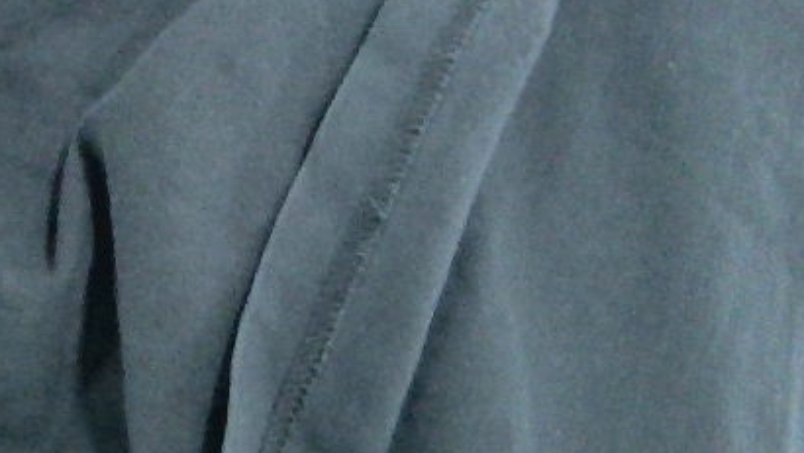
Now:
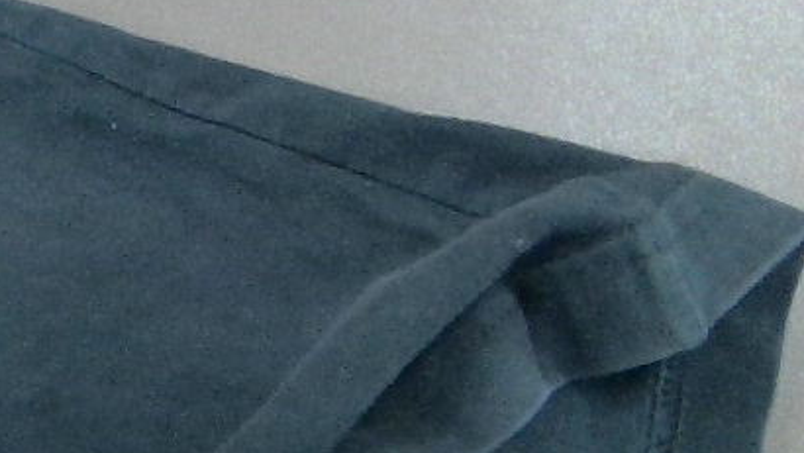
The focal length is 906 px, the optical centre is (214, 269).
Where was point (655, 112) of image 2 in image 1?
out of view
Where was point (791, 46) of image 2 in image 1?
out of view
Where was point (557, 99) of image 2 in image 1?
out of view
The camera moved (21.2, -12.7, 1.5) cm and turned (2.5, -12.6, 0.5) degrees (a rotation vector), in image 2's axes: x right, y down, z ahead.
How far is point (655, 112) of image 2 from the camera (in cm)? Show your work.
Same point in image 1: out of view, so can't triangulate
Estimated depth ≈ 18.6 cm
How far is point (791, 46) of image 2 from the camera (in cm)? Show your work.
Same point in image 1: out of view, so can't triangulate
Estimated depth ≈ 18.5 cm
